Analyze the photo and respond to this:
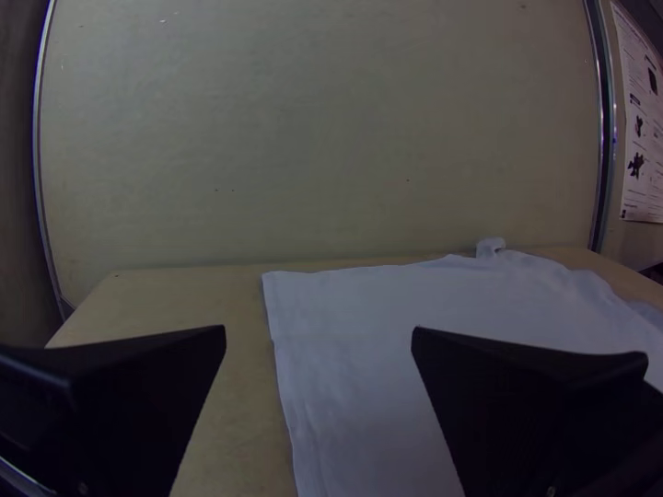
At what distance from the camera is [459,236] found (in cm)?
66.8

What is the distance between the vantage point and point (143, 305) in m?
0.37

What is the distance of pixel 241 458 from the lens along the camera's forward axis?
181mm

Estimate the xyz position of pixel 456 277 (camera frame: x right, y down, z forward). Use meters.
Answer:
(0.211, 0.049, 0.510)

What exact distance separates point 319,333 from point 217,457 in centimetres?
18.4

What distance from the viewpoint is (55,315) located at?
48.4cm

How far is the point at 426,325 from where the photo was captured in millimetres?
363

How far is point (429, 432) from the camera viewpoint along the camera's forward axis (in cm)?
21.0

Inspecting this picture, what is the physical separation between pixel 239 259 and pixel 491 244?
518 mm

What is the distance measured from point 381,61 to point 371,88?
6.3cm

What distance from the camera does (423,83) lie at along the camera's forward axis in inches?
21.78

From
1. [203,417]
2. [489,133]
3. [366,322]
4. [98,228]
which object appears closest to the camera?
[203,417]

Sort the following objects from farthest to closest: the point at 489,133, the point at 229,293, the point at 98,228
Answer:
the point at 489,133 > the point at 98,228 > the point at 229,293

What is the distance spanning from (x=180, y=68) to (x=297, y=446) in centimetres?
57.3

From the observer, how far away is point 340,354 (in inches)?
12.06

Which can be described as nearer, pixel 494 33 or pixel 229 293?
pixel 229 293

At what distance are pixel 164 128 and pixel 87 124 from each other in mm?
164

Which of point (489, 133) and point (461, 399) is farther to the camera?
point (489, 133)

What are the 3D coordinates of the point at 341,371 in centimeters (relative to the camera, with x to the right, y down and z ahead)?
(1.0, 11.4, 28.2)

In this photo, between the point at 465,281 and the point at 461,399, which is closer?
the point at 461,399

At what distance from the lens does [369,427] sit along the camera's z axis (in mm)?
217

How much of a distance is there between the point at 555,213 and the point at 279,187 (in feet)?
2.43

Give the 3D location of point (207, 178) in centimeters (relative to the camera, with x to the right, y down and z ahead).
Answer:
(-21.6, -12.5, 52.1)
